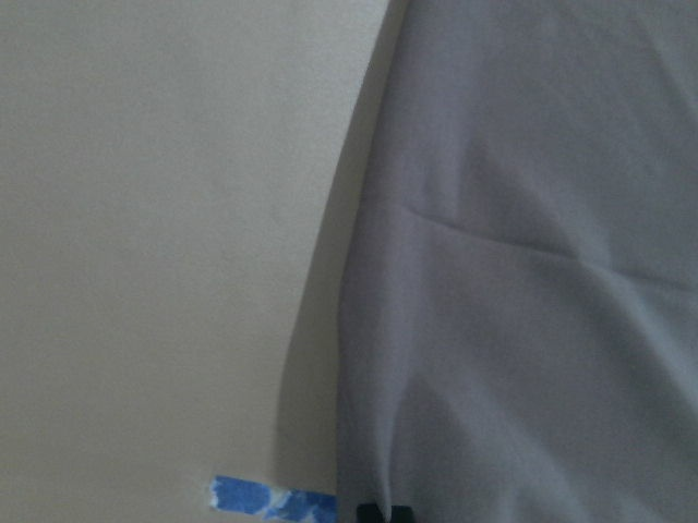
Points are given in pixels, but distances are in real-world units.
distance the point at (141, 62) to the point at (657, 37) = 223 mm
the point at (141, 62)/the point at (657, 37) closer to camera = The point at (141, 62)
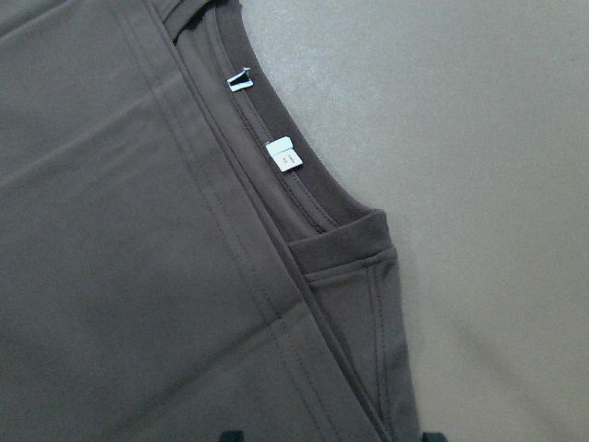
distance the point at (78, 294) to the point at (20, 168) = 90 mm
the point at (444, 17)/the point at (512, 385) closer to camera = The point at (512, 385)
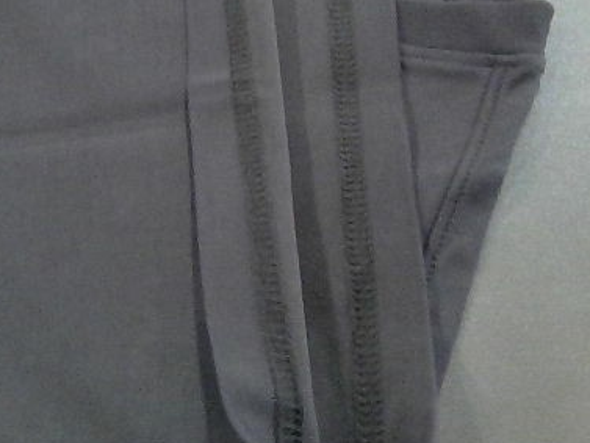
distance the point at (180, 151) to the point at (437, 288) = 87 mm
